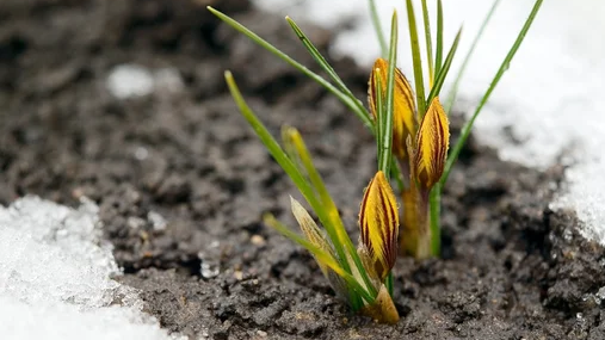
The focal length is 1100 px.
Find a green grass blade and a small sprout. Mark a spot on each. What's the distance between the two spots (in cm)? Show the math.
Green grass blade: at (493, 84), depth: about 27.4 cm
Small sprout: at (333, 229), depth: about 25.5 cm
Offset across the image: about 5.3 cm
Depth offset = 27.4 - 25.5 = 1.9 cm
Distance = sqrt(offset across the image^2 + depth offset^2) = sqrt(5.3^2 + 1.9^2) = 5.6 cm
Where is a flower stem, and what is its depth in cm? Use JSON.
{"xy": [434, 221], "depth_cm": 29.5}
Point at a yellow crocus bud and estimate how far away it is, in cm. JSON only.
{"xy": [380, 226], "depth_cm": 26.3}
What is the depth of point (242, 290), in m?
0.28
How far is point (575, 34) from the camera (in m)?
0.37
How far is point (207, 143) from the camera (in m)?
0.35
